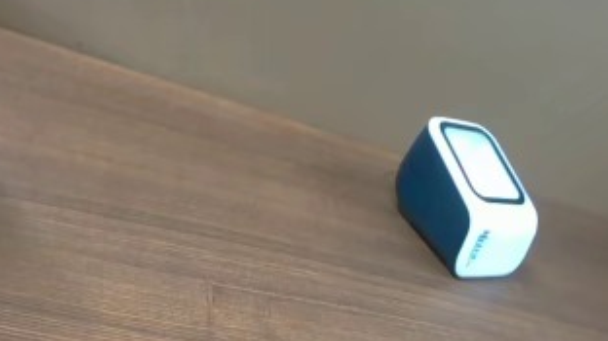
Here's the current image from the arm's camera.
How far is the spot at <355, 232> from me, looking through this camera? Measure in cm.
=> Estimated at 51.2 centimetres.
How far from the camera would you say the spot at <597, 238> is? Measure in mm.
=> The depth is 721 millimetres.
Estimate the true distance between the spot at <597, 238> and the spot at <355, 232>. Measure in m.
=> Close to 0.360 metres.
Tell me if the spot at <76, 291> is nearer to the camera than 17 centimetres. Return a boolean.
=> False
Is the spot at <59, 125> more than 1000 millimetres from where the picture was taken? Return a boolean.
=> False
